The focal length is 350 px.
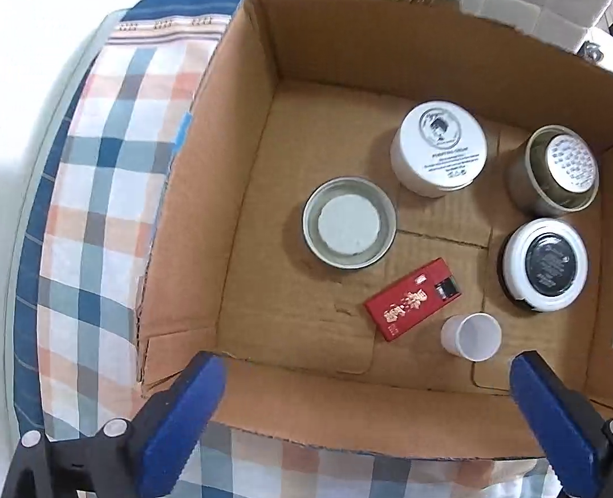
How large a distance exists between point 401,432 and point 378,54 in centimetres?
25.4

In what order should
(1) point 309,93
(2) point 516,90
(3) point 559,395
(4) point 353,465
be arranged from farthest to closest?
(1) point 309,93
(4) point 353,465
(2) point 516,90
(3) point 559,395

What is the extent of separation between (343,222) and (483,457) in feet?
0.567

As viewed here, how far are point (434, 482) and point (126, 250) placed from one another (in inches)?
13.06

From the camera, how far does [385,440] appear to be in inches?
6.02

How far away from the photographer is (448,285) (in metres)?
0.247

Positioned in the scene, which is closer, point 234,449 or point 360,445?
point 360,445

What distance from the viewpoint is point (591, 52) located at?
910mm

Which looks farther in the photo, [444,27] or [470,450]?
[444,27]

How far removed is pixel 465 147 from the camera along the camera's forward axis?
228 mm

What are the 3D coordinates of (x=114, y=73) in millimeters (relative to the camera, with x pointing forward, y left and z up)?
(311, 221, 189)

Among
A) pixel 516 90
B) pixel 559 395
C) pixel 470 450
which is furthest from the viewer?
pixel 516 90

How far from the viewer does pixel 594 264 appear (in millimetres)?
238

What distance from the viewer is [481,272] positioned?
9.97 inches

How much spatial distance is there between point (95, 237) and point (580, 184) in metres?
0.412

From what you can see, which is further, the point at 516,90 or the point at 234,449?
the point at 234,449

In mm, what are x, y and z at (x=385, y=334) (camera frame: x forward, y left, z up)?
(242, -55, -62)

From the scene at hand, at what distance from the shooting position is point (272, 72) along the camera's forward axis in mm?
267

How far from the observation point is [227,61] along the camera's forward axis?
0.193 meters

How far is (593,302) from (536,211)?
0.108 m

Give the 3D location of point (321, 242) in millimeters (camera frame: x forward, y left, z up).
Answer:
(241, -11, 4)

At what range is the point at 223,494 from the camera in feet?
0.828

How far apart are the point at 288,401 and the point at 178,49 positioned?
340 mm
